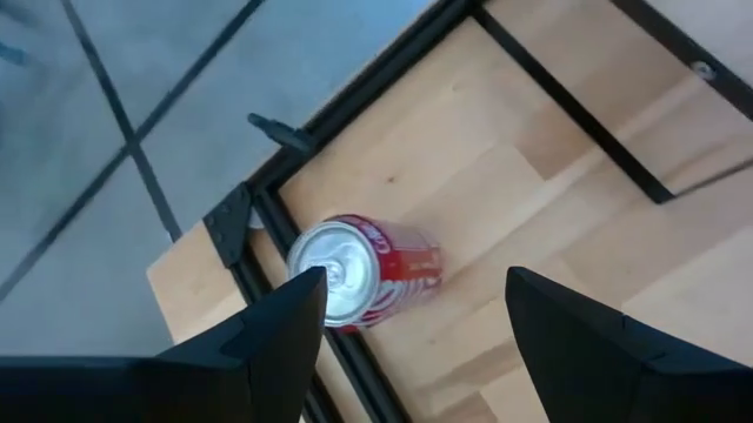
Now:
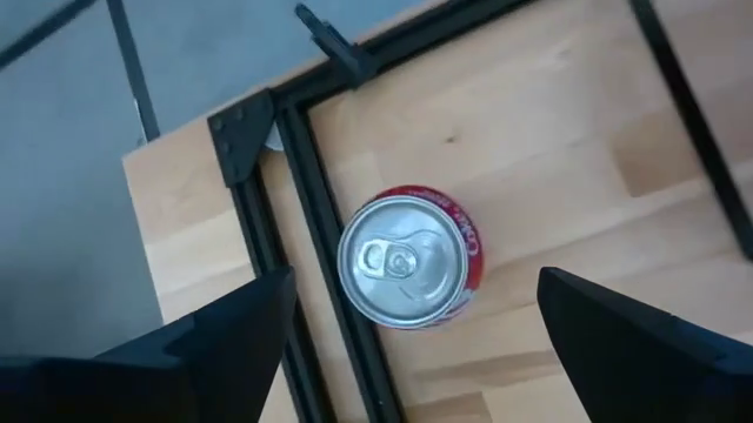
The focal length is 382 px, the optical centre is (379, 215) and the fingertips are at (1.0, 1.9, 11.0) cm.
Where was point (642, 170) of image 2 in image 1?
[547, 156]
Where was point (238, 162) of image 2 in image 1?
[231, 246]
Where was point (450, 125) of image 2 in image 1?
[387, 168]
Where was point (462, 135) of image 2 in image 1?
[400, 173]
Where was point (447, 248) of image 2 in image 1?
[362, 253]
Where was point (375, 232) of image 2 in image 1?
[313, 257]
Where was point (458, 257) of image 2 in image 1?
[370, 257]
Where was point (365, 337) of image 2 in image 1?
[363, 367]
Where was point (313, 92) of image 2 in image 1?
[277, 175]
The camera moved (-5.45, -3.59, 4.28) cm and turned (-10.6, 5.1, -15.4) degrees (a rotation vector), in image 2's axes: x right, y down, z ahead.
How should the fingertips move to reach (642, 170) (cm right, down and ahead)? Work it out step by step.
Match in image 1: (547, 156)
Lens distortion: small
Without the rotation = (547, 156) rotated by (10.6, -5.1, 15.4) degrees = (532, 128)
Parallax in x = 532 - 642 = -110 px
Pixels from centre = 532 - 379 = 153 px
Depth = (focal length * move right - pixels from centre * move ahead) / parallax = (382 * (-5.45) - 153 * 4.28) / (-110) = (-2081.9 - 654.84) / (-110) = -2736.74 / (-110) = 24.9 cm
Right of the camera: about 17.4 cm
Down from the camera: about -2.9 cm
From the fingertips = (right, down, depth) - fingertips = (17.4, -2.9, 24.9) - (1.0, 1.9, 11.0) = (16.4, -4.8, 13.9) cm
Between the fingers? no
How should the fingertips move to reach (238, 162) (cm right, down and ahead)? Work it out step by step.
Match in image 1: (231, 246)
Lens distortion: small
Without the rotation = (231, 246) rotated by (10.6, -5.1, 15.4) degrees = (195, 128)
Parallax in x = 195 - 238 = -43 px
Pixels from centre = 195 - 379 = -184 px
Depth = (focal length * move right - pixels from centre * move ahead) / parallax = (382 * (-5.45) - (-184) * 4.28) / (-43) = (-2081.9 - (-787.52)) / (-43) = -1294.38 / (-43) = 30.1 cm
Right of the camera = (x - centre x) * depth / focal length = (238 - 379) * 30.1 / 382 = -11.1 cm
Down from the camera = (y - centre y) * depth / focal length = (162 - 215) * 30.1 / 382 = -4.2 cm
From the fingertips = (right, down, depth) - fingertips = (-11.1, -4.2, 30.1) - (1.0, 1.9, 11.0) = (-12.1, -6.1, 19.1) cm
Between the fingers? no
